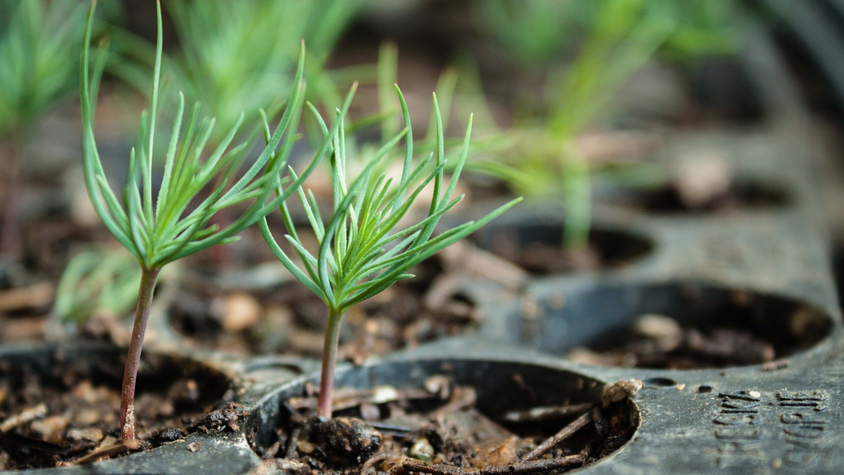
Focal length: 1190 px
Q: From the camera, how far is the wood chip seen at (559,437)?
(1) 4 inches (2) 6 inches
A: (2)
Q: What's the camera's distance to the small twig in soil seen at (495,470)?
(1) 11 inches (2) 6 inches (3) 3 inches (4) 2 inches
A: (2)
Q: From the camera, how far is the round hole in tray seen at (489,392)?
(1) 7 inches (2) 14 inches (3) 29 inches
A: (1)
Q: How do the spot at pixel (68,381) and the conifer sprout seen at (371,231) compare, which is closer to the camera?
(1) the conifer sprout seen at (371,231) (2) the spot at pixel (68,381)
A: (1)
